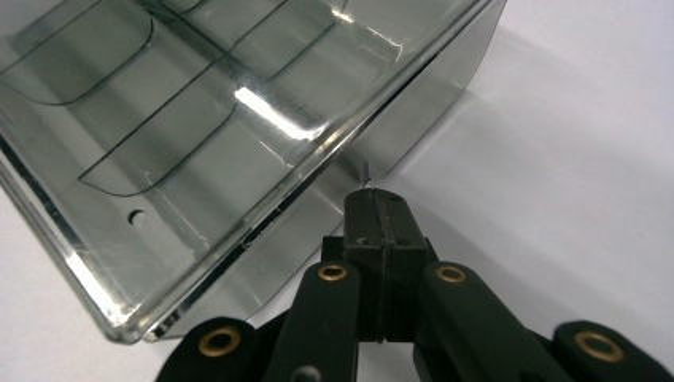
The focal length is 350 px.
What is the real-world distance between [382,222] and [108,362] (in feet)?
0.529

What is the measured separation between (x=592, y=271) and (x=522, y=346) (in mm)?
136

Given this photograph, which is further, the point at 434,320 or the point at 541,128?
the point at 541,128

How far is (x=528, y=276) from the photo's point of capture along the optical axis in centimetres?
15.6

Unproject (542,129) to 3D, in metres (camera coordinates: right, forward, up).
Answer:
(0.109, 0.181, 0.032)

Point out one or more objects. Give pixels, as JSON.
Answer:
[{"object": "tray wall", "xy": [263, 136]}]

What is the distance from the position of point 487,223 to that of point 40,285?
0.763 feet

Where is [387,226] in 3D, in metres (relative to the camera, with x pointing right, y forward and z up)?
(0.012, 0.080, -0.008)

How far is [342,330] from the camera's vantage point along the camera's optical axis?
0.174 feet

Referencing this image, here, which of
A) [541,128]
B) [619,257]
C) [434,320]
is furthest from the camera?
[541,128]

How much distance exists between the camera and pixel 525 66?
196mm

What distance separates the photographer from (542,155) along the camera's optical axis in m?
0.176

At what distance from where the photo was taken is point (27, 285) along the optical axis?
0.598ft

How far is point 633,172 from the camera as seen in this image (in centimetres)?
16.7

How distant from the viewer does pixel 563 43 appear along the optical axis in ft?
0.652

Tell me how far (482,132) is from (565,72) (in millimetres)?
61

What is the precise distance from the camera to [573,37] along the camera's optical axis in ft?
0.653

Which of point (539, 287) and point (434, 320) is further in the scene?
point (539, 287)
